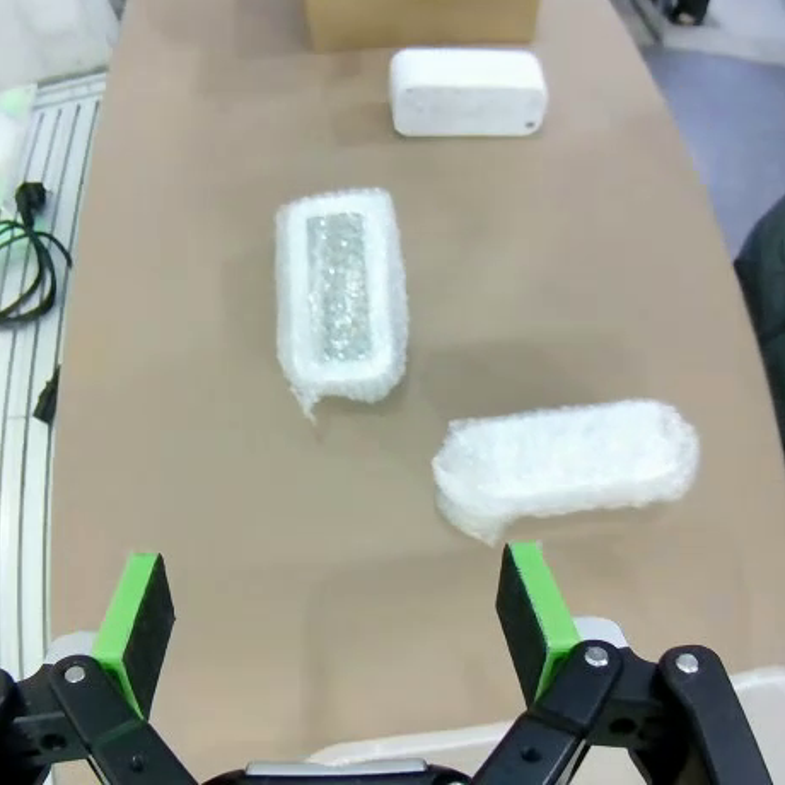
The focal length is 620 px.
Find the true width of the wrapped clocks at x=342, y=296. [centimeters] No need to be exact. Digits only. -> 9
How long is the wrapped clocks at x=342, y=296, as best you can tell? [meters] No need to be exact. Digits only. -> 0.15
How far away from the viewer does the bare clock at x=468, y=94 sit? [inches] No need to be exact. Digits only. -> 19
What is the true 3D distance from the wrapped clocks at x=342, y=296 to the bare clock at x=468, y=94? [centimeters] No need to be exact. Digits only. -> 23
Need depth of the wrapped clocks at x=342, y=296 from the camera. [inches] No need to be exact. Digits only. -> 17
